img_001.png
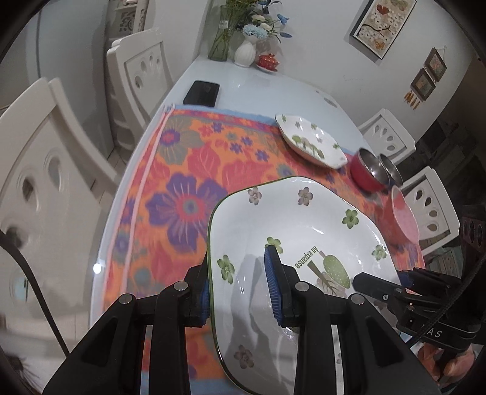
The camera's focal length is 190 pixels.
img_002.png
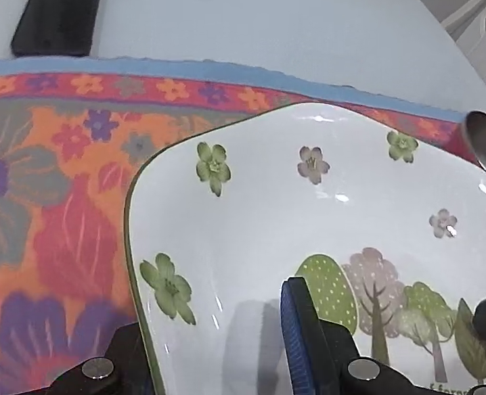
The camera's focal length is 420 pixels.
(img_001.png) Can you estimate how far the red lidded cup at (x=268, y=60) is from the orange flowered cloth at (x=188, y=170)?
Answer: 767 mm
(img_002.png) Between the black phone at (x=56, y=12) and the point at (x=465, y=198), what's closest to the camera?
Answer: the point at (x=465, y=198)
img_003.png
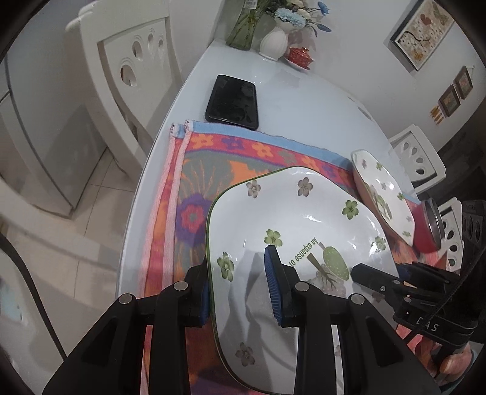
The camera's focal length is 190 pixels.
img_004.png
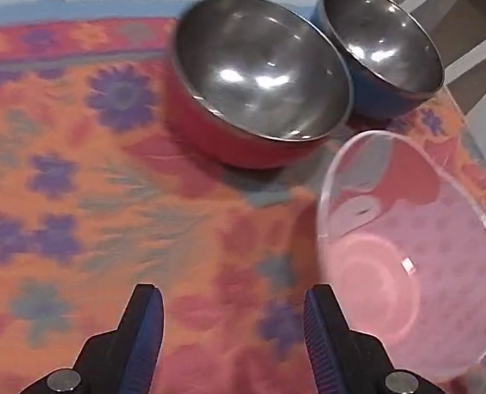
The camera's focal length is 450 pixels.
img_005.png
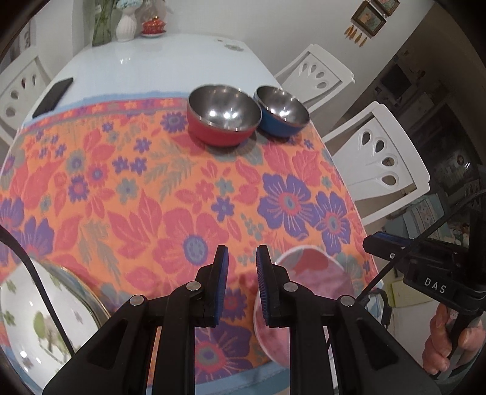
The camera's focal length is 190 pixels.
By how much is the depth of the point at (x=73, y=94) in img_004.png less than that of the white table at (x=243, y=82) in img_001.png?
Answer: 294 mm
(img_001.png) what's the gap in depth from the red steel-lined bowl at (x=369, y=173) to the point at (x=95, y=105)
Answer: 371 mm
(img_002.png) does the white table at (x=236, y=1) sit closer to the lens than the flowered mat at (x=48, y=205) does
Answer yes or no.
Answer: no
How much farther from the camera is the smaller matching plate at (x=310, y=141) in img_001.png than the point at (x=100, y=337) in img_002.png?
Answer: 212 mm
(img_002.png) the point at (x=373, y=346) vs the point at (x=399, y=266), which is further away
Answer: the point at (x=399, y=266)
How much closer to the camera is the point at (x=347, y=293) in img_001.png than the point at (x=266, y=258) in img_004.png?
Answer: 127 mm
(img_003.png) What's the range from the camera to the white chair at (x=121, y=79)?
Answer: 185 mm
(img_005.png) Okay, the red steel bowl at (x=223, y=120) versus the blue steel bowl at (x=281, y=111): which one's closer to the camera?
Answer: the red steel bowl
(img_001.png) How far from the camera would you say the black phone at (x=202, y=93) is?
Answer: 424 mm
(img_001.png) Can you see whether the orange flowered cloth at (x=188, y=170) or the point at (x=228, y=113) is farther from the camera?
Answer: the point at (x=228, y=113)
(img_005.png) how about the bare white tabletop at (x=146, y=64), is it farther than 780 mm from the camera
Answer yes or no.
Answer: no
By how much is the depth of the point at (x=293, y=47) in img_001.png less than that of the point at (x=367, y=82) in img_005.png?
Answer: 337 mm
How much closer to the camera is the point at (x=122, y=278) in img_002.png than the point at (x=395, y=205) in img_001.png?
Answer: 117 mm
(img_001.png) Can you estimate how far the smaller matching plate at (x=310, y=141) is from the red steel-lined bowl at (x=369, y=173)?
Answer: 168 mm
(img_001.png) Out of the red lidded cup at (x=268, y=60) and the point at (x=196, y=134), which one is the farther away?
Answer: the red lidded cup at (x=268, y=60)
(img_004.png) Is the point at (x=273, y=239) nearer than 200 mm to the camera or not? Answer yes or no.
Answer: no
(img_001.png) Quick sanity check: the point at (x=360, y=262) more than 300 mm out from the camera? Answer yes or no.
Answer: no
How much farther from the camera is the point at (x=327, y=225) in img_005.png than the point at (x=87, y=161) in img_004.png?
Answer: 42 mm
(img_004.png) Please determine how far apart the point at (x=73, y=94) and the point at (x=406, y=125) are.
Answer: 281 mm
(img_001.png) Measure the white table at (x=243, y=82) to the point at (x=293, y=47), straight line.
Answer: 461 mm
